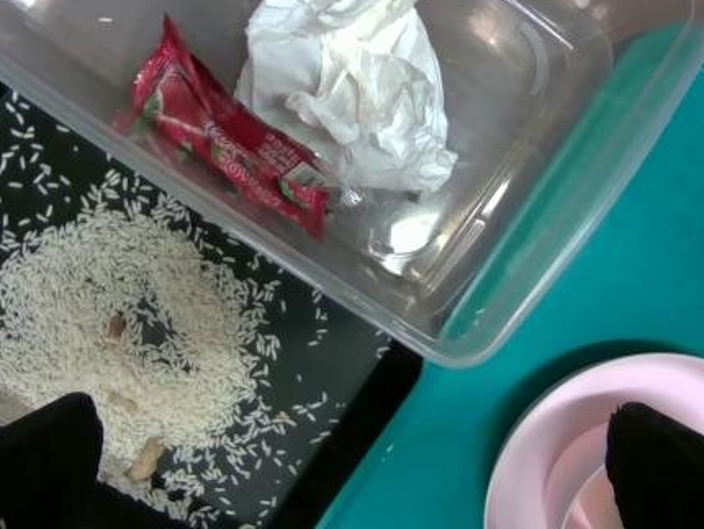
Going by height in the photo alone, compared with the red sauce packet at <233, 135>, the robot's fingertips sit lower.
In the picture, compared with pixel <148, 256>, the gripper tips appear lower.
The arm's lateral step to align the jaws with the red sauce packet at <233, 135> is 6 centimetres left.
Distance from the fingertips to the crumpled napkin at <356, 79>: 19 centimetres.
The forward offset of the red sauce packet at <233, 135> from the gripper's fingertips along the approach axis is 18 centimetres.
